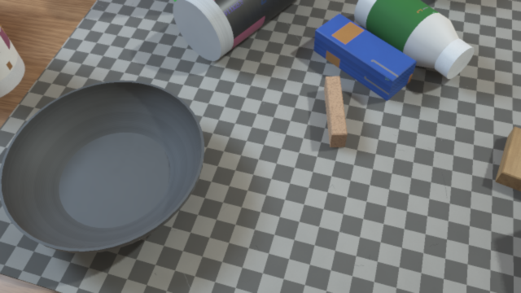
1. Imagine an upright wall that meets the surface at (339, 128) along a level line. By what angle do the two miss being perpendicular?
about 0°
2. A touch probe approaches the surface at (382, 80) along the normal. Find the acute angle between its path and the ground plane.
about 1°
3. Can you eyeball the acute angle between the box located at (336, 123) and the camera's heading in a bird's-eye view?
about 3°
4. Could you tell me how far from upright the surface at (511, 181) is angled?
about 1°
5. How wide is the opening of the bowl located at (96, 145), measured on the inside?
about 5 inches
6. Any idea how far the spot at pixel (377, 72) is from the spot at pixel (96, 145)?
about 9 inches
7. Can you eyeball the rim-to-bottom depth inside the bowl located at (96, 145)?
about 1 inch
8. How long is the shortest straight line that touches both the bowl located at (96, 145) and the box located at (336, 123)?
about 4 inches
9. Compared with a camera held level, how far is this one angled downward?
about 55°
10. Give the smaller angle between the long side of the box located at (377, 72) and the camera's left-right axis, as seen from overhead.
about 47°
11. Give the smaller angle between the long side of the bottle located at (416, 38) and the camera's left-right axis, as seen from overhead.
about 53°
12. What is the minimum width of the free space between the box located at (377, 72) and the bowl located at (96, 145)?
about 5 inches
